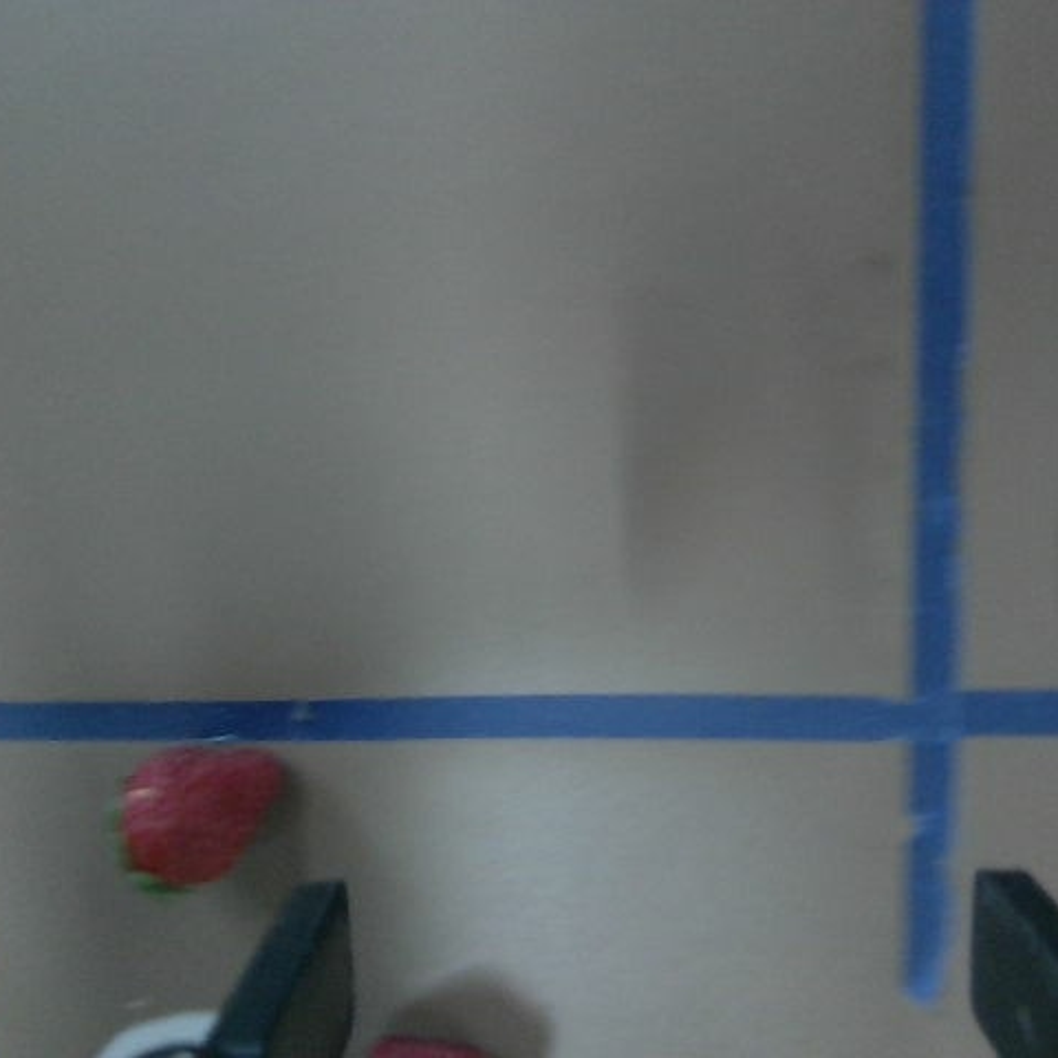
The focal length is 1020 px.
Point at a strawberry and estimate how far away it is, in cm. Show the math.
Pixel: (199, 803)
Endpoints: (120, 819), (261, 819)
Apparent size = 261 − 120 = 141 px
Physical size ≈ 3.2 cm
Depth = focal length × physical size / apparent size = 1020 × 3.2 / 141 = 23.1 cm
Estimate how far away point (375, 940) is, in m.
0.254
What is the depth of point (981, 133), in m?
0.201
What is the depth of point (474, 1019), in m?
0.253
